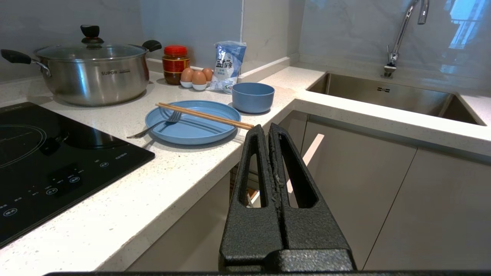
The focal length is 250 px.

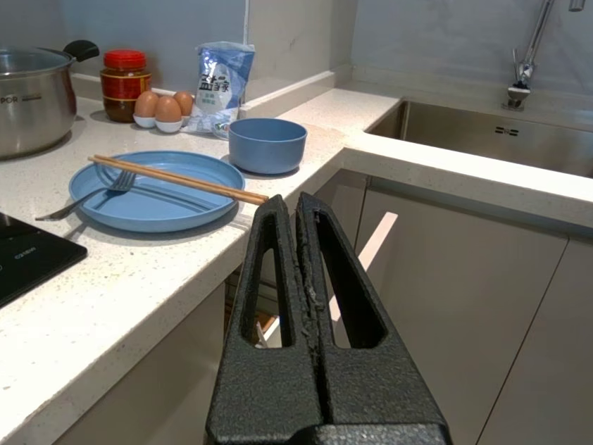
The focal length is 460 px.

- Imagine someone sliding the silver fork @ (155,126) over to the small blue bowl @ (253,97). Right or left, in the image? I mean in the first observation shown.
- Right.
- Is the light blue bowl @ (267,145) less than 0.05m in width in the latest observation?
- No.
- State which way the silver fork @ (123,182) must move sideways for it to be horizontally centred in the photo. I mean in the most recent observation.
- Right.
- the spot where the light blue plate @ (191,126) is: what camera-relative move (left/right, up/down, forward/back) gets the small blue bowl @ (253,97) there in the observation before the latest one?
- 0.139m to the left, 0.076m down, 0.062m back.
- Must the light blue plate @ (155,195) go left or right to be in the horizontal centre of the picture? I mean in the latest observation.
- Right.
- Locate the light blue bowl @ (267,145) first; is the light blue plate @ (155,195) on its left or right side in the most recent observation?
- Left.
